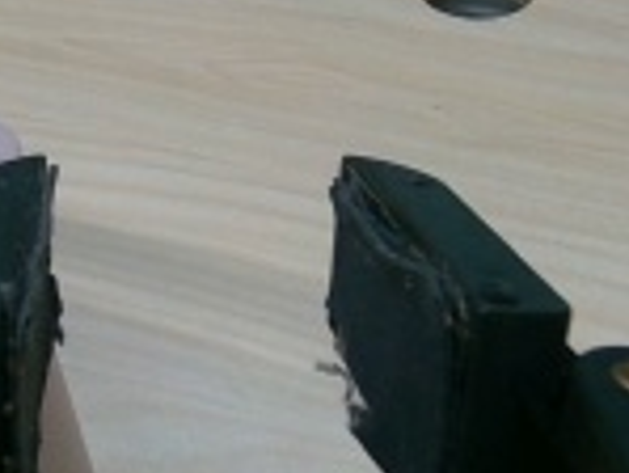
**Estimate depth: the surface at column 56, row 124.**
37.5 centimeters

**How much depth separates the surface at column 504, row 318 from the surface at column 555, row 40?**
32.8 centimeters

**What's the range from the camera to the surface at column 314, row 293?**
31.7 centimeters

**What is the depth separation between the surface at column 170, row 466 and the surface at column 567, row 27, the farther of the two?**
13.7 centimeters

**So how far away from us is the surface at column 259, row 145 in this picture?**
36.6 centimeters

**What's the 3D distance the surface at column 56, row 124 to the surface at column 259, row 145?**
8.7 centimeters

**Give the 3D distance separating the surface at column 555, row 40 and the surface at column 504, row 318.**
35.0 centimeters

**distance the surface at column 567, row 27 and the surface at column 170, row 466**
25.4 centimeters

